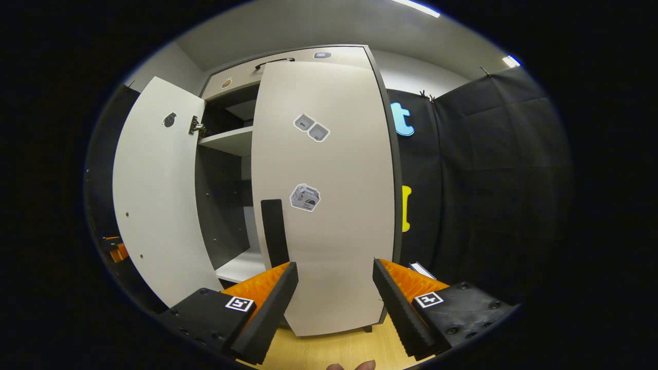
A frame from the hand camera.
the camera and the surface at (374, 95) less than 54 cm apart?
Yes.

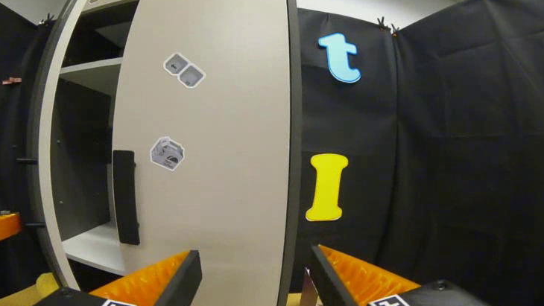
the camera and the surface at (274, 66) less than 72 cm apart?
Yes.

